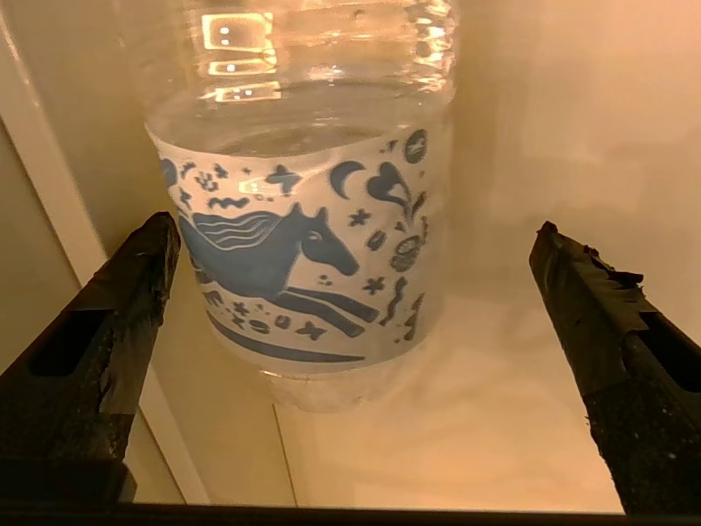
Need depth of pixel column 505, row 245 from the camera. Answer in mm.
166 mm from the camera.
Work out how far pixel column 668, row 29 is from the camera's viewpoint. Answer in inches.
Its depth is about 4.8 in.
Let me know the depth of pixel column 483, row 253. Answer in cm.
16.8 cm.
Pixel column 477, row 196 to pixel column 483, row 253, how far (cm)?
Roughly 2.3 cm.
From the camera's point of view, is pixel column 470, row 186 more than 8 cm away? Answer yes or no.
Yes
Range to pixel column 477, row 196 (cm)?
Somewhere near 15.6 cm.
